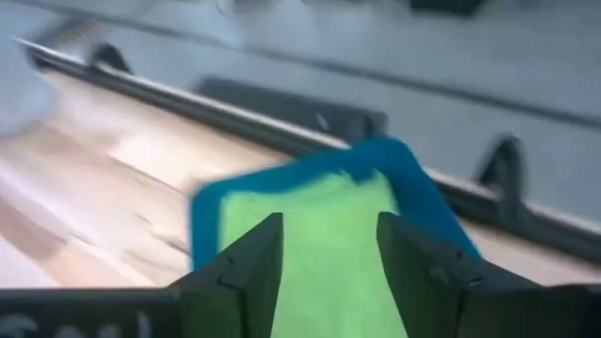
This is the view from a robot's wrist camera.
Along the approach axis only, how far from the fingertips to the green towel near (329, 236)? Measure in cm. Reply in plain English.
About 12.0 cm, forward only.
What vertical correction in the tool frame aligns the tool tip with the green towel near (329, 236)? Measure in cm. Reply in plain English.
Nudge it 8.3 cm down.
